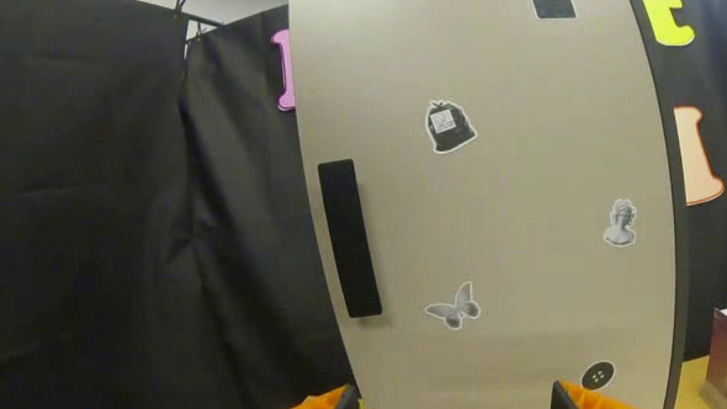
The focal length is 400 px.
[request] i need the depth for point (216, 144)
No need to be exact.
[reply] 112 centimeters
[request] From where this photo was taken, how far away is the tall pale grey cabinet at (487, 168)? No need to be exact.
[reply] 30 centimeters
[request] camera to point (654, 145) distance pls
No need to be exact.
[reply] 27 centimeters
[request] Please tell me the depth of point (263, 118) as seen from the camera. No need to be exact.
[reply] 114 centimeters
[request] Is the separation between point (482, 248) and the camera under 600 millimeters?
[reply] yes
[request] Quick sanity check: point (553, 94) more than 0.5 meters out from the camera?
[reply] no
